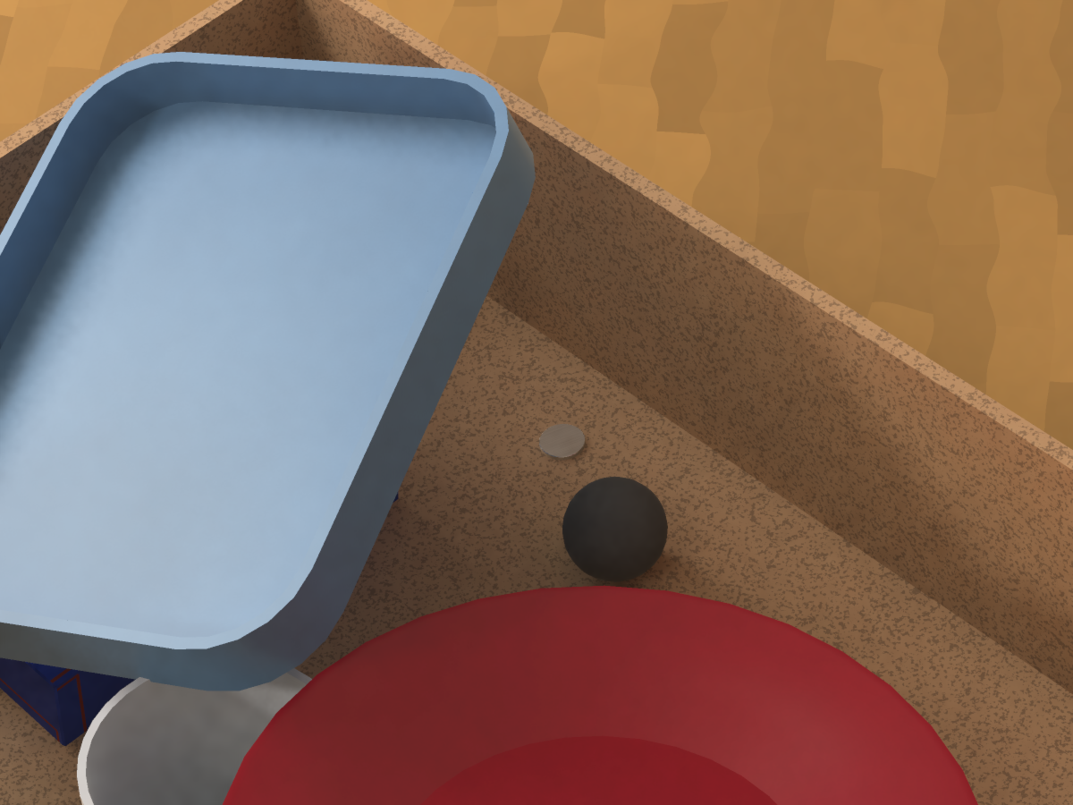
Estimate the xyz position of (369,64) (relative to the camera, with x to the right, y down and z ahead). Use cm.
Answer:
(-6.2, -12.5, 145.4)

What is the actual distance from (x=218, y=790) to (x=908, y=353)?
0.29m

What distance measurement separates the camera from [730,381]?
150.3 centimetres

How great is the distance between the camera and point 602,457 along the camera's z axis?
1543 mm

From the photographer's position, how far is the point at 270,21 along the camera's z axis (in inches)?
62.53

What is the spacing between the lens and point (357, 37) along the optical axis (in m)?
1.57

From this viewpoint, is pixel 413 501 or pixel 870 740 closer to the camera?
pixel 870 740

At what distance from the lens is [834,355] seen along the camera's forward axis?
1.44 m

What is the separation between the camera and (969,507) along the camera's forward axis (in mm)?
1426

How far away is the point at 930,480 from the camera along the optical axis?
1.44 m

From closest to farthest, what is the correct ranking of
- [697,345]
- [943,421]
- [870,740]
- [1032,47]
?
[870,740], [943,421], [697,345], [1032,47]

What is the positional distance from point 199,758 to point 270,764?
0.09 m

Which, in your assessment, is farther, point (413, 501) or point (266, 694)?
point (413, 501)

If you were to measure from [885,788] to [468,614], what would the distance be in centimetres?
15.7

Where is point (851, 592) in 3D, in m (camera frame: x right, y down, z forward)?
(0.119, 0.072, 1.486)

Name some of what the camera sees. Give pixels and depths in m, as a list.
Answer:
- tray [232, 350]: 1.427 m

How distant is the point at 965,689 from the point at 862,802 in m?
0.15

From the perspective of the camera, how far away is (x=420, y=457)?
1550 millimetres
